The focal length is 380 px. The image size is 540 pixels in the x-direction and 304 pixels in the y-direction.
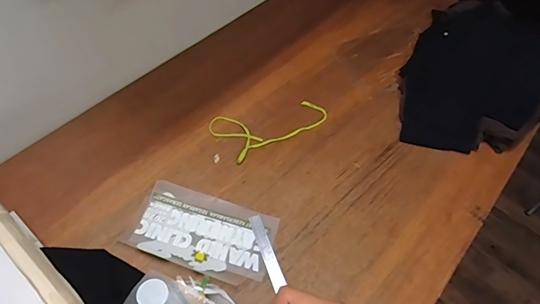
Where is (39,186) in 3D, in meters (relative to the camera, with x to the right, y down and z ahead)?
(-0.512, 0.076, 0.836)

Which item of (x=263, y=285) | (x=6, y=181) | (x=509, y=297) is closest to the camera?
(x=263, y=285)

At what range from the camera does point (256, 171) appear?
0.890 m

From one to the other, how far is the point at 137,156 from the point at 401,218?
628 millimetres

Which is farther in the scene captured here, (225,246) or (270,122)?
(270,122)

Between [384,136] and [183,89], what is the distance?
0.547 meters

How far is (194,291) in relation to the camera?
0.683 metres

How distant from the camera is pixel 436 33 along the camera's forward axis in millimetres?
1243

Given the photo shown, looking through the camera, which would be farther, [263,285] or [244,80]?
[244,80]

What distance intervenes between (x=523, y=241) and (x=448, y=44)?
42.40 inches

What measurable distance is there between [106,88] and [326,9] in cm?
76.2

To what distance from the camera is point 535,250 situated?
1.730 metres

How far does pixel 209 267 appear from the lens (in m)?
0.754

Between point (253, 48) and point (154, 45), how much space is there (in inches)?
11.34

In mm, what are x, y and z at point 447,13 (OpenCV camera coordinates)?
(567, -442, 1245)

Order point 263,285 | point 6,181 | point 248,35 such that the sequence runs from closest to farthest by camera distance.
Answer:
point 263,285
point 6,181
point 248,35

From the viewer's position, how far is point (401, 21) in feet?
4.295

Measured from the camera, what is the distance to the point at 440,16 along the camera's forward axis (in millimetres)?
1257

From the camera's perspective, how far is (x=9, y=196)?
814 millimetres

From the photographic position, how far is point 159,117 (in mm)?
981

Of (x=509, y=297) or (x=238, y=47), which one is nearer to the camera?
(x=238, y=47)

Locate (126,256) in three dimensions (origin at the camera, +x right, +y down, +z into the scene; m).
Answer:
(-0.286, 0.208, 0.750)

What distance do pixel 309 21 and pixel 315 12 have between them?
0.053 m
